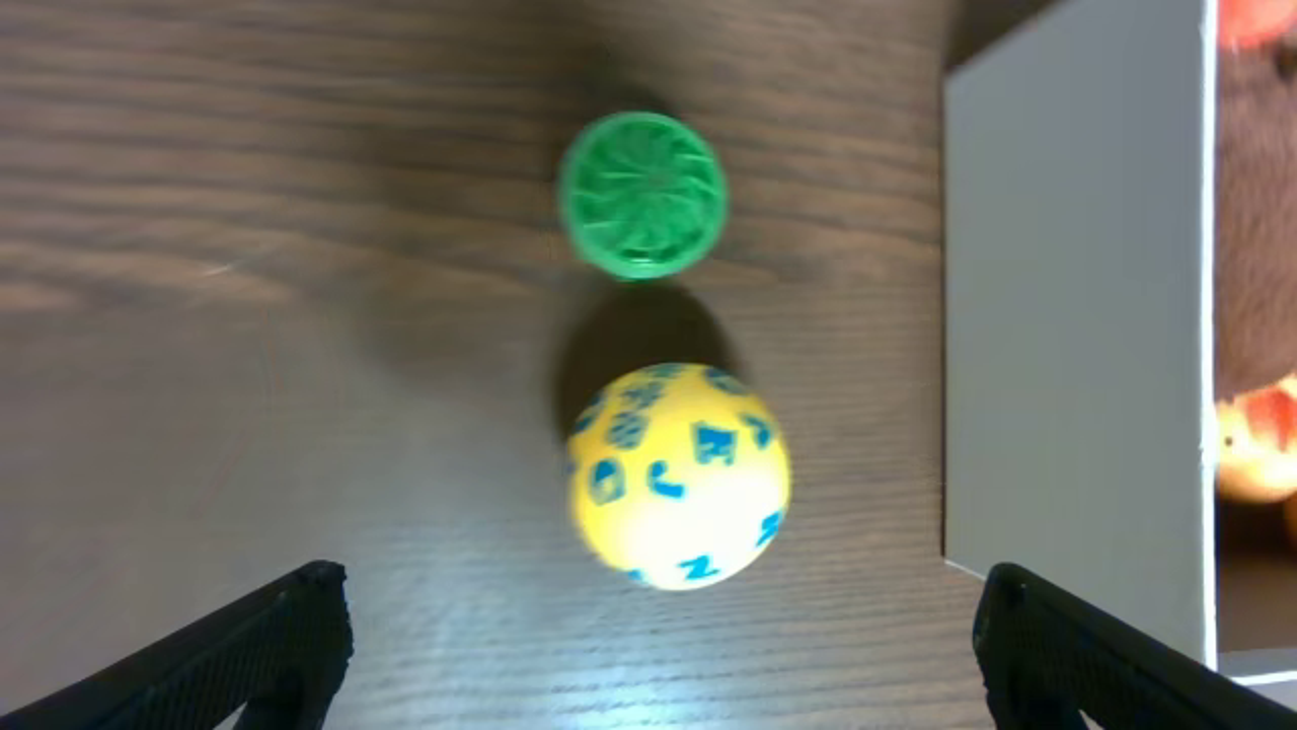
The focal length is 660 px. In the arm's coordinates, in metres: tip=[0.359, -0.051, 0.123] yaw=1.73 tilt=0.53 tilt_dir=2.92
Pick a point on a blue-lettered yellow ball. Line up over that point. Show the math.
Blue-lettered yellow ball: at (677, 457)
Going straight down, the gripper lands at: (582, 500)
Error right in the image ≈ 0.022 m
Error up in the image ≈ 0.013 m
Image right, in the arm's axes = (cos(yaw), sin(yaw)) = (cos(1.73), sin(1.73)) = (-0.159, 0.987)
Image up, in the arm's axes = (-sin(yaw), cos(yaw)) = (-0.987, -0.159)
Move = error right * image right + error up * image up = 0.022 * (-0.159, 0.987) + 0.013 * (-0.987, -0.159) = (-0.016, 0.020) m
Target = tip + move = (0.359, -0.051) + (-0.016, 0.020) = (0.343, -0.031) m
Distance to move = sqrt((-0.016)^2 + 0.020^2) = 0.026 m
Already lined up (within 0.02 m)? 0.026 >= 0.02, so no
